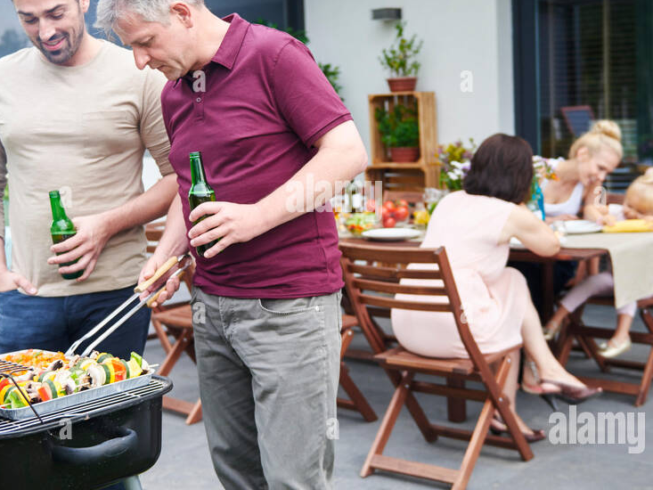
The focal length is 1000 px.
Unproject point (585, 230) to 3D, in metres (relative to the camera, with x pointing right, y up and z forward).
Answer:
(1.29, 0.07, 4.96)

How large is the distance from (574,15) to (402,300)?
15.2 ft

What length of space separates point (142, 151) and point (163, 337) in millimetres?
3033

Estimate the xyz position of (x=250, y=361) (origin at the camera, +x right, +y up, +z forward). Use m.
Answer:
(-0.17, -0.26, 2.25)

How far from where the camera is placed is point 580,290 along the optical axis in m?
5.09

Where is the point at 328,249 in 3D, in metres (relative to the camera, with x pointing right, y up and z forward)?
(0.00, -0.01, 2.29)

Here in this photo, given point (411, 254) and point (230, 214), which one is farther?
point (411, 254)

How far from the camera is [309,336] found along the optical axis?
223 cm

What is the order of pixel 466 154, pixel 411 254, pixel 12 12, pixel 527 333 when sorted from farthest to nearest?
pixel 12 12 → pixel 466 154 → pixel 527 333 → pixel 411 254

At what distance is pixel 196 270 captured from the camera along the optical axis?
2.39 metres

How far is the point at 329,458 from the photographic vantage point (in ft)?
7.55

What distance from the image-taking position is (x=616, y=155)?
5.29 metres

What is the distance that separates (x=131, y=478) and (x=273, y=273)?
60 cm

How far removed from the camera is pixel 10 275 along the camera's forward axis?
2.69 m

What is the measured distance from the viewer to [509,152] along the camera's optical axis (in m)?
3.98

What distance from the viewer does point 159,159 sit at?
2803mm

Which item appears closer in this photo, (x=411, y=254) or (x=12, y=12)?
(x=411, y=254)

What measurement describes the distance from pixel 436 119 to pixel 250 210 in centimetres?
634

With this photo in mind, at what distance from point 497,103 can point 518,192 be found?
399cm

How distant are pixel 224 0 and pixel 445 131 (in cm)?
224

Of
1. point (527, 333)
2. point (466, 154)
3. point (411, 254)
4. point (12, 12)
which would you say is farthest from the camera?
point (12, 12)

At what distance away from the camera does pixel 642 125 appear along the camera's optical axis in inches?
297

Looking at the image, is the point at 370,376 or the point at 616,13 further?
the point at 616,13
